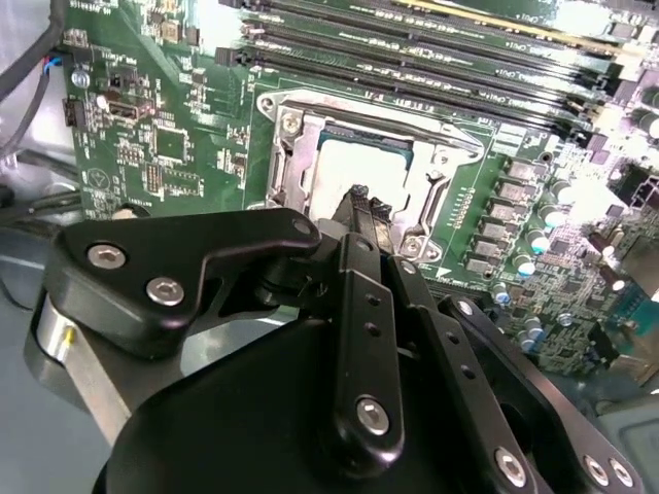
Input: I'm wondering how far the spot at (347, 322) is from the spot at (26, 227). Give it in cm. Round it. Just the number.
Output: 26
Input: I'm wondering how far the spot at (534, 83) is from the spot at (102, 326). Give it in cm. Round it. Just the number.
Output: 17
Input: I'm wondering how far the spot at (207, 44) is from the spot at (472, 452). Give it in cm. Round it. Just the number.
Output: 18
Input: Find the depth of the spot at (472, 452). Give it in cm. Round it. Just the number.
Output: 6
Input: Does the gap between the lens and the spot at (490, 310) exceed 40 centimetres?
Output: Nope.
